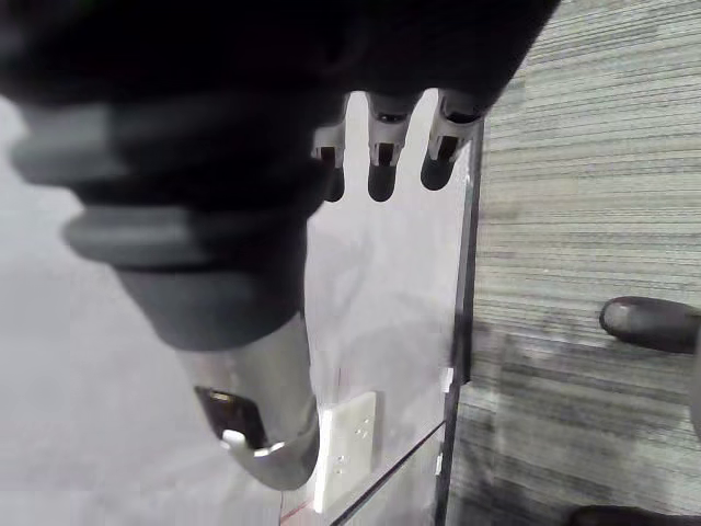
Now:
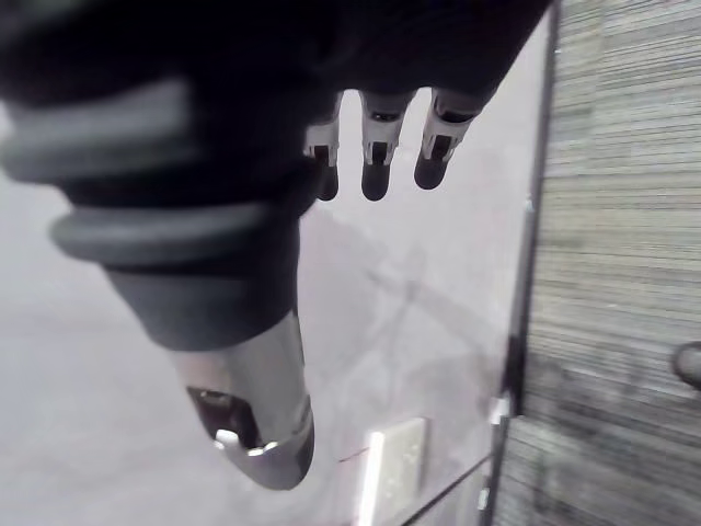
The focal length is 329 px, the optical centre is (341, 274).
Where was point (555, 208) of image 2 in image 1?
[494, 181]
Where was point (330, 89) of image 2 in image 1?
on the gripper
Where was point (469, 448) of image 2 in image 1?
[422, 417]
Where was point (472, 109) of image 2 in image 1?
on the gripper
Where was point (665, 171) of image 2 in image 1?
[589, 141]
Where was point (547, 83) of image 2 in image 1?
hidden
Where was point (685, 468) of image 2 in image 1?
[616, 415]
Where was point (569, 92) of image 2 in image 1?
hidden
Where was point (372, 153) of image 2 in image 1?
on the gripper
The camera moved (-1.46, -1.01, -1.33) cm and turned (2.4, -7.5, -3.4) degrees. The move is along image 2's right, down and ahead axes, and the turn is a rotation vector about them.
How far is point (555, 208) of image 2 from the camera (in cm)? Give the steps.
In image 1: (494, 181)
Lens distortion: small
With the camera's turn undone = (494, 181) rotated by (-2.4, 7.5, 3.4) degrees = (553, 200)
Shift in y = 200 − 208 = -8 px, too small to triangulate
Estimated depth ≈ 59.2 cm
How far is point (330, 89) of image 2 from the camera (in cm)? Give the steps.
In image 1: it moves with the camera, so can't triangulate
Estimated depth ≈ 6.0 cm
